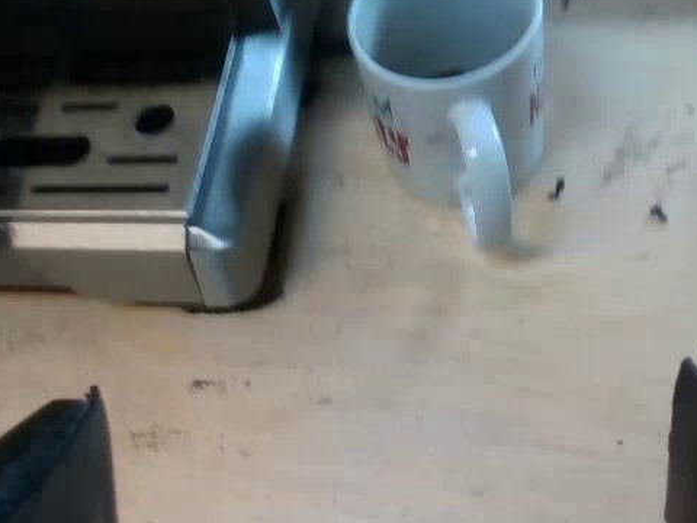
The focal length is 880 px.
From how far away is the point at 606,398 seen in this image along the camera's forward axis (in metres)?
0.375

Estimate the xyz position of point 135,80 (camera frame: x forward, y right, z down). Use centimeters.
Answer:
(44.6, -10.5, -9.0)

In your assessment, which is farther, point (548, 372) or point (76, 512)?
point (548, 372)

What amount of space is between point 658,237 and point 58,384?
0.955 feet

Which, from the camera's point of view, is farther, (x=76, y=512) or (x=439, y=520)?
(x=439, y=520)

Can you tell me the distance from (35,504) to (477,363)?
326mm

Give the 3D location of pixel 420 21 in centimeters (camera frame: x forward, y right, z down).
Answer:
(42.0, 3.4, -11.4)

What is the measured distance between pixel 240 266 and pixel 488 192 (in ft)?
0.389

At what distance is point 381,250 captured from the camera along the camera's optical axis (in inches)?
17.13

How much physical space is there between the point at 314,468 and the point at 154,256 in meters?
0.117

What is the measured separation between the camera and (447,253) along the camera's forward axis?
427 mm

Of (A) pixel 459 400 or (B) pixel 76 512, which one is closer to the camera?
(B) pixel 76 512

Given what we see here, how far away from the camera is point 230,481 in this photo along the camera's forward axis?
390mm

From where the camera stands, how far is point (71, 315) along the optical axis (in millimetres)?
450

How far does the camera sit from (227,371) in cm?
41.7

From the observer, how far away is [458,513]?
36.4 centimetres

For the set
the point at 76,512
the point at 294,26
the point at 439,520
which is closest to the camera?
the point at 76,512

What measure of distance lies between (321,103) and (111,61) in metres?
0.112

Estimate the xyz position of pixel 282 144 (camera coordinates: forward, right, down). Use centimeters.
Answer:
(44.2, -3.3, -5.8)

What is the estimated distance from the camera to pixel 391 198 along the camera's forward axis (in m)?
0.450

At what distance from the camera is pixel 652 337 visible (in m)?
0.385

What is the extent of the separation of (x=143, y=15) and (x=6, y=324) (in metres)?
0.170

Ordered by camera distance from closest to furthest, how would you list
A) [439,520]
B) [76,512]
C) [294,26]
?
1. [76,512]
2. [439,520]
3. [294,26]
